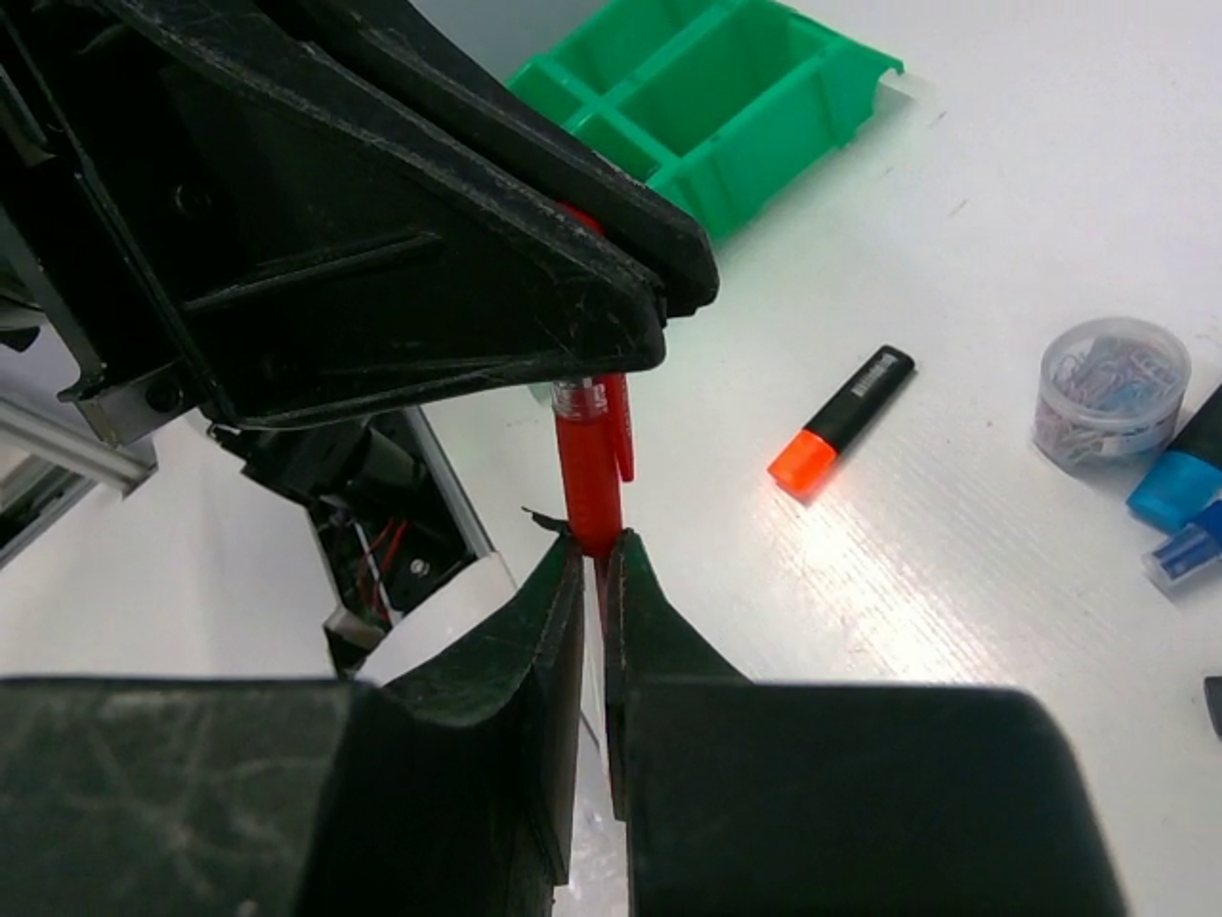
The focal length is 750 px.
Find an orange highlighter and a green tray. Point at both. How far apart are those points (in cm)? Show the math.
Orange highlighter: pixel (860, 402), depth ≈ 43.0 cm
Green tray: pixel (711, 100), depth ≈ 59.1 cm
Difference across the image ≈ 25.9 cm
Depth difference = 59.1 - 43.0 = 16.1 cm
Straight-line distance = √(difference across the image² + depth difference²) = √(25.9² + 16.1²) = 30.5 cm
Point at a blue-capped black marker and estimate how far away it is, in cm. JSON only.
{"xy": [1180, 486], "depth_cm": 33.8}
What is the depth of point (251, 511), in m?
0.650
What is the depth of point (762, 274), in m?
0.524
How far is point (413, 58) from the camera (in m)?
0.112
